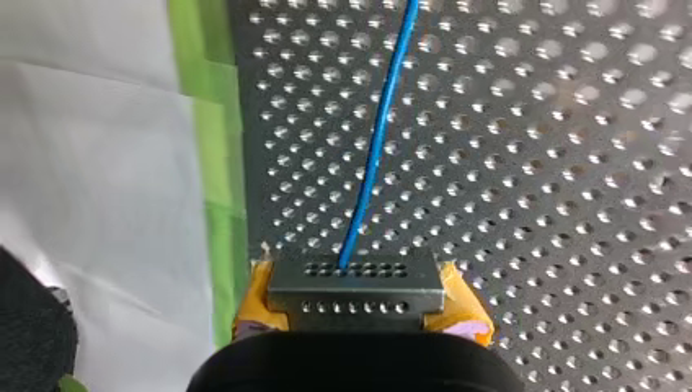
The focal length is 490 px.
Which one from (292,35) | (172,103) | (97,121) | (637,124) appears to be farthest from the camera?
(97,121)

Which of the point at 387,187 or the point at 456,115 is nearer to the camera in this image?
the point at 456,115

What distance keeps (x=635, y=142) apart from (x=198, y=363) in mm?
430

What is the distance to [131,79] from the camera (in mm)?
375

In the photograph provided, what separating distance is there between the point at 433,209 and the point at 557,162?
0.251 feet

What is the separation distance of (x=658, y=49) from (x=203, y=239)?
339mm

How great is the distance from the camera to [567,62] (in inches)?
9.39

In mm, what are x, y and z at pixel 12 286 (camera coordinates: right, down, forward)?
(-403, 92, 591)

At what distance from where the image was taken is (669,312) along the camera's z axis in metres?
0.27

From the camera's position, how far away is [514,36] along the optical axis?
244mm

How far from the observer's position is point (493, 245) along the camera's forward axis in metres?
0.29

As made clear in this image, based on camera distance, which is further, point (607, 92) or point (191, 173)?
point (191, 173)

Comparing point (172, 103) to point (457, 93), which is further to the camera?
point (172, 103)

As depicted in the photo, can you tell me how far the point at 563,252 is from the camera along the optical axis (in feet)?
0.91

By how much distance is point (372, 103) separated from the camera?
0.29 m

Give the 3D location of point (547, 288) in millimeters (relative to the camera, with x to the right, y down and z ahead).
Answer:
(117, 46, 291)

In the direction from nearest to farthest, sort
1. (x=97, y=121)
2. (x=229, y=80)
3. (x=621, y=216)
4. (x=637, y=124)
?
1. (x=637, y=124)
2. (x=621, y=216)
3. (x=229, y=80)
4. (x=97, y=121)

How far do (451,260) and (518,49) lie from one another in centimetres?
13.1

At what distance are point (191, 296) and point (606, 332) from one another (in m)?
0.34

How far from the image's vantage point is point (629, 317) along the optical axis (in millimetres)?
279

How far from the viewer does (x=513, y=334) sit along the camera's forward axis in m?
0.31

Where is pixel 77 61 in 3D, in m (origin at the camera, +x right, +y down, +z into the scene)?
(-0.218, -0.120, 0.397)

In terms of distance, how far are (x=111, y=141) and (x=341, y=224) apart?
0.732ft
